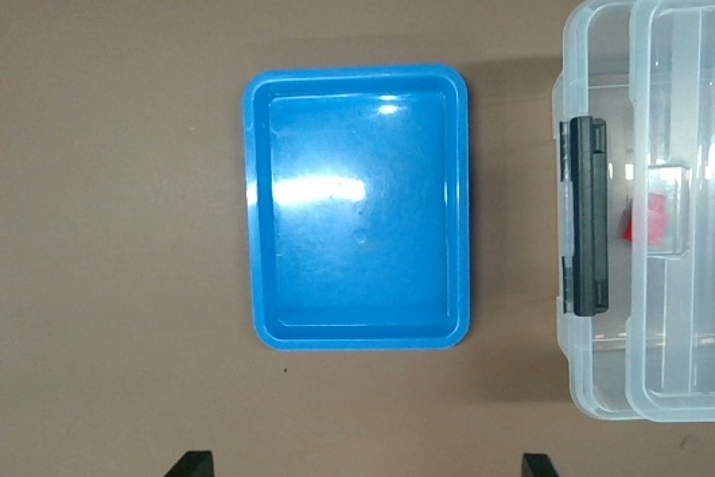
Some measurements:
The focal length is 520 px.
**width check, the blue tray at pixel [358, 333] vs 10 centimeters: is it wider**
Yes.

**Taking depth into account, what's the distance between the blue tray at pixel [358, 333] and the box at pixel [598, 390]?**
~290 millimeters.

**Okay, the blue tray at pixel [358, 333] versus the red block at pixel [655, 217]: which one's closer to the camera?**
The red block.

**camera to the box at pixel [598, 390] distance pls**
~510 millimeters.

